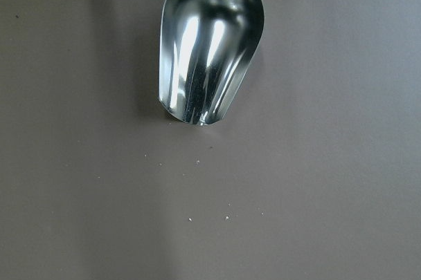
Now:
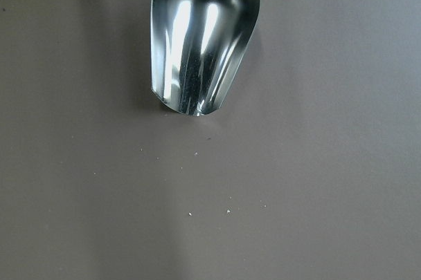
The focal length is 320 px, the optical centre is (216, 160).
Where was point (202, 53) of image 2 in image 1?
[207, 66]
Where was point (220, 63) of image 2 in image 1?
[224, 77]
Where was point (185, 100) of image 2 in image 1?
[189, 110]
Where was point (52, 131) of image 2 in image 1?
[59, 135]
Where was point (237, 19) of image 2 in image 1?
[242, 35]
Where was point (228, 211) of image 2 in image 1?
[226, 217]
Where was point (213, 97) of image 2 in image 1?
[217, 108]
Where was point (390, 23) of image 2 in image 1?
[384, 46]
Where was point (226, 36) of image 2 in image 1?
[231, 51]
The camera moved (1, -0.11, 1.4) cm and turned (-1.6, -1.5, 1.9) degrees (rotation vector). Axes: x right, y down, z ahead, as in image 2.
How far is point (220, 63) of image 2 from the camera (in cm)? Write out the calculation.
In image 1: (224, 77)
Lens distortion: small
Corrected for the turn = (224, 77) rotated by (1.6, 1.5, -1.9) degrees = (230, 67)
Parallax in x = 230 - 220 = 10 px
Pixels from centre = 230 - 216 = 14 px
Depth = (focal length * move right - pixels from centre * move ahead) / parallax = (320 * 1 - 14 * 1.4) / 10 = (320 - 19.6) / 10 = 300.4 / 10 = 30.0 cm
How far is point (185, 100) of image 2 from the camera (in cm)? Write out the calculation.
In image 1: (189, 110)
Lens distortion: small
Corrected for the turn = (189, 110) rotated by (1.6, 1.5, -1.9) degrees = (196, 102)
Parallax in x = 196 - 185 = 11 px
Pixels from centre = 196 - 216 = -20 px
Depth = (focal length * move right - pixels from centre * move ahead) / parallax = (320 * 1 - (-20) * 1.4) / 11 = (320 - (-28)) / 11 = 348 / 11 = 31.6 cm
